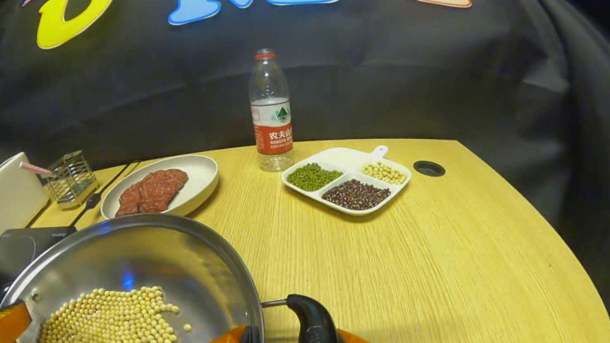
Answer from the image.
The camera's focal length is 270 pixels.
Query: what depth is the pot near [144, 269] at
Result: 7.7 inches
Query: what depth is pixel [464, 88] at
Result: 19.0 inches
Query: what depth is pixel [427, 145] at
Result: 19.9 inches
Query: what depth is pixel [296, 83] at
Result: 20.1 inches
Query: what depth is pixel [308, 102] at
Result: 20.7 inches
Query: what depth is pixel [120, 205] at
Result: 14.0 inches
